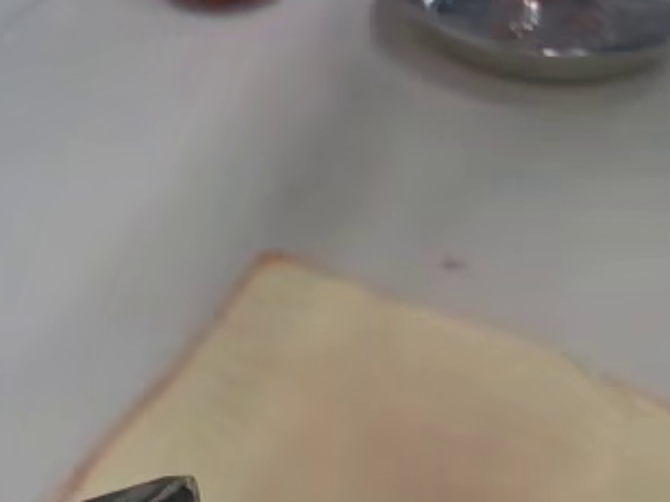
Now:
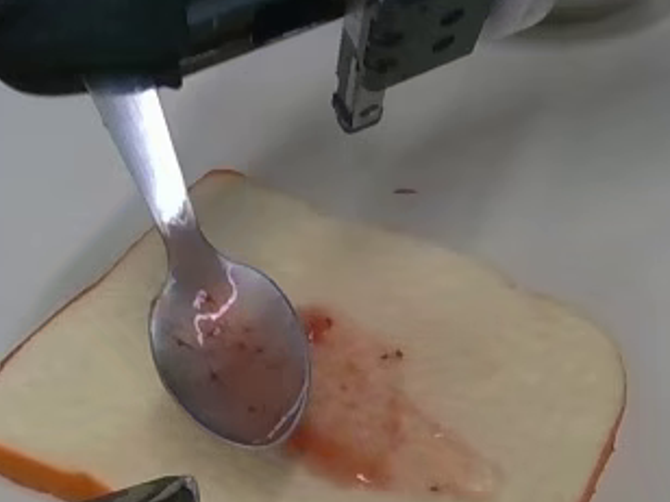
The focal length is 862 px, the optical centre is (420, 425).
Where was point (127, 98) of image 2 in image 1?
moved
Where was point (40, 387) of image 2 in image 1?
hidden
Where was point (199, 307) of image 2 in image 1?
moved
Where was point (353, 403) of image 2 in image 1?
out of view
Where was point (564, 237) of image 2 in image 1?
[626, 316]
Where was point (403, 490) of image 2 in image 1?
out of view
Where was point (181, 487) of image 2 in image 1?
on the gripper
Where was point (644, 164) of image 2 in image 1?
out of view
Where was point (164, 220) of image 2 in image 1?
moved
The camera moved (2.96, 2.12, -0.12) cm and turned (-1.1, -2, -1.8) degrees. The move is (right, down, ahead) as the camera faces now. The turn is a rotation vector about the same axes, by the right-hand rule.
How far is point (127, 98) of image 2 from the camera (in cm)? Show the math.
Match in image 1: it moved, so can't triangulate
Depth ≈ 17.3 cm
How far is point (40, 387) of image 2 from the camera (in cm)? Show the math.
Match in image 1: hidden, so can't triangulate
Depth ≈ 21.8 cm
